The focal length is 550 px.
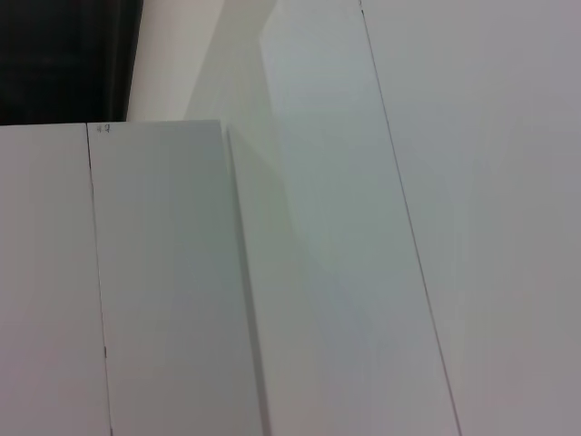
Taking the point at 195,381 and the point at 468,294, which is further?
the point at 195,381

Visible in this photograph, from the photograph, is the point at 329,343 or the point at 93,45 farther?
the point at 93,45

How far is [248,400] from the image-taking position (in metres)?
1.368

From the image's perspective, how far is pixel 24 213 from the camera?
1.404m

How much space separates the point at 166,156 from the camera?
1.518m

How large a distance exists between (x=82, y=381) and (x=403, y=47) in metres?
1.077

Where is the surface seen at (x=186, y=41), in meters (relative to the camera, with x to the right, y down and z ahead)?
(-0.373, -0.608, 1.880)

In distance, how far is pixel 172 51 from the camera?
2.113 meters

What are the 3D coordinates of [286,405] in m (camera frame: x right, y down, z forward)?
(-0.022, 0.408, 1.214)

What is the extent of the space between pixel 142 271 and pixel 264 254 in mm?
346

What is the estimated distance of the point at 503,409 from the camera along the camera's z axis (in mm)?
588

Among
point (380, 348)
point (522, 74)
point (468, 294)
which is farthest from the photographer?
point (380, 348)

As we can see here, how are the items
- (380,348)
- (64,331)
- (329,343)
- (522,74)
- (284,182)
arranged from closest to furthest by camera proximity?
(522,74)
(380,348)
(329,343)
(284,182)
(64,331)

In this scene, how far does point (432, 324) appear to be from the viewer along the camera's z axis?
684mm

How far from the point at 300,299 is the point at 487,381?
0.518 m

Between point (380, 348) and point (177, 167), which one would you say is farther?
point (177, 167)

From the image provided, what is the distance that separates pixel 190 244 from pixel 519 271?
1.033 metres

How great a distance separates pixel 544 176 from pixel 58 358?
1.192m

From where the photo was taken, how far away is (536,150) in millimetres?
527

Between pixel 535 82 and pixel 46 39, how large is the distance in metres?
3.820

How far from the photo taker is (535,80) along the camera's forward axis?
0.523m

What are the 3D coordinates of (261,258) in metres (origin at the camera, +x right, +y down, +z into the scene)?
(-0.083, 0.092, 1.318)

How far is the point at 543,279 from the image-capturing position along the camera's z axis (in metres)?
0.529
